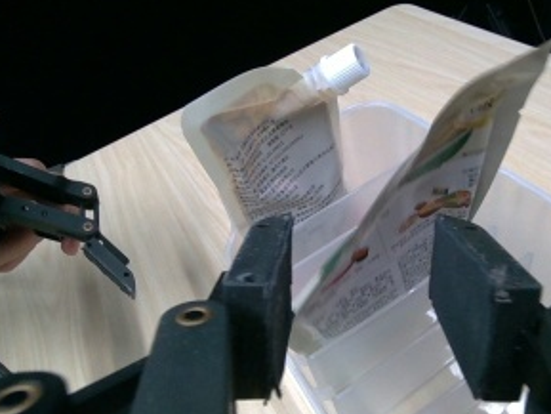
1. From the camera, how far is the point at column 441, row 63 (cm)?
44.7 cm
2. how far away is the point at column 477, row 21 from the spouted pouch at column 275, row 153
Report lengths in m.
1.379 m
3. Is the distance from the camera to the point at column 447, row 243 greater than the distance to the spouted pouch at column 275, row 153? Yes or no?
no
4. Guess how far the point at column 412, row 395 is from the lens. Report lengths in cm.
22.5 cm
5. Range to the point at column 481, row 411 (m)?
0.207 m
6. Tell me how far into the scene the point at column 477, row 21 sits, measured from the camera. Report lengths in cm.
129.3 cm
